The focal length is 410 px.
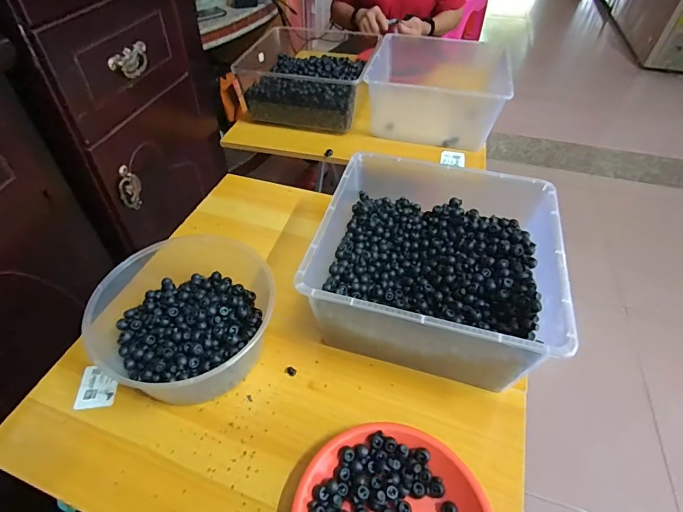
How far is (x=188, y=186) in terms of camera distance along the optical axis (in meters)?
0.890

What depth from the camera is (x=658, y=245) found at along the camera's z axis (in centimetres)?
143.7

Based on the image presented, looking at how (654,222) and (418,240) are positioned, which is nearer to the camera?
(418,240)

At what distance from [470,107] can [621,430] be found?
838mm

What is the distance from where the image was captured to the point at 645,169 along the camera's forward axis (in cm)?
154.7

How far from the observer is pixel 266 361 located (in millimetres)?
552

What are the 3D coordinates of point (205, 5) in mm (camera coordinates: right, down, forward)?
(-457, -836, 1294)

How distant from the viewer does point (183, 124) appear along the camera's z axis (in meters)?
0.815

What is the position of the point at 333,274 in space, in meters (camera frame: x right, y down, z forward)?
(-0.013, 0.026, 0.586)

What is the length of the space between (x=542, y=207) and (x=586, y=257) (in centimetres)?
88.2

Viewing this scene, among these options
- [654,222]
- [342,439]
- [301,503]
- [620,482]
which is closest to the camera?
[301,503]

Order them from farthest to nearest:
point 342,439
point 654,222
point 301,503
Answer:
1. point 654,222
2. point 342,439
3. point 301,503

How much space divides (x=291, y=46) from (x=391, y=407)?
1.340 metres

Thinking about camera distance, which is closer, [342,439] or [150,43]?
[342,439]

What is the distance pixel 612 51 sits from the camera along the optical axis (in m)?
2.299

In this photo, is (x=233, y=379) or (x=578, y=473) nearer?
(x=233, y=379)

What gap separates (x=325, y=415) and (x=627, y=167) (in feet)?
5.207

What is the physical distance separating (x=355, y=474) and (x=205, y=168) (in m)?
0.735

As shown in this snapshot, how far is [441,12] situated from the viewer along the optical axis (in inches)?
48.63

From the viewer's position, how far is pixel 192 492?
1.469 feet

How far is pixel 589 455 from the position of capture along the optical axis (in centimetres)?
105.0

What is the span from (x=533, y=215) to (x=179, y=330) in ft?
1.719

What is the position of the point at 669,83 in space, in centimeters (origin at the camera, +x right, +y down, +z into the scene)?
(154.8, -82.1, 200.0)
